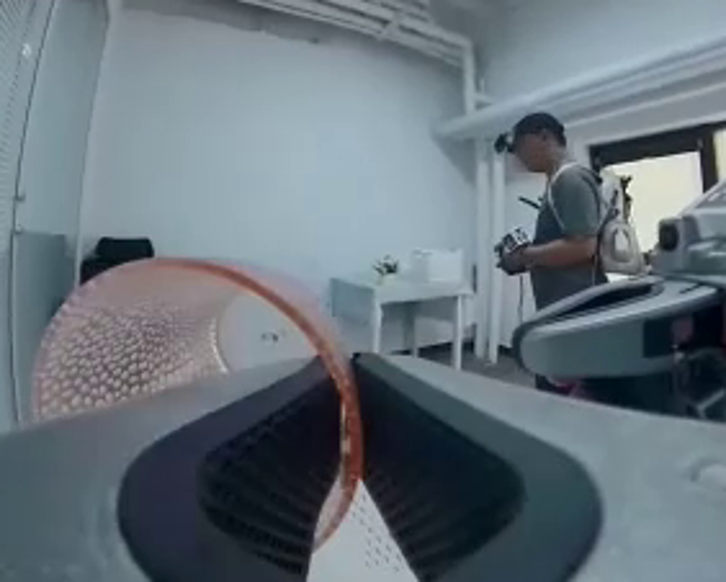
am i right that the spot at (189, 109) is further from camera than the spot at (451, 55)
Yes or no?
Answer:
no
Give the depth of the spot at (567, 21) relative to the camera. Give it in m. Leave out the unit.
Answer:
2.3
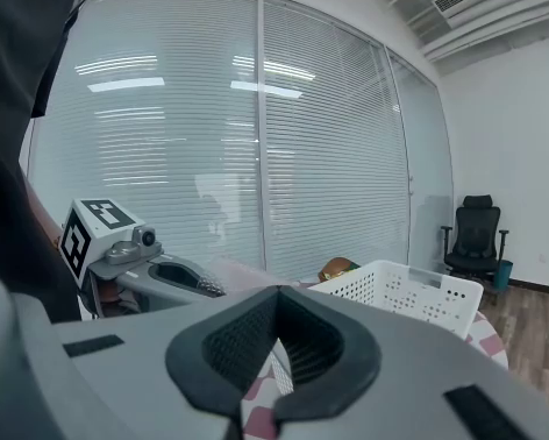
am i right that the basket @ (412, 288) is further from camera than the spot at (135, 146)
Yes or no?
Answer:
no
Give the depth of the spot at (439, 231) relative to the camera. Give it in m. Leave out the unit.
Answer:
1.4
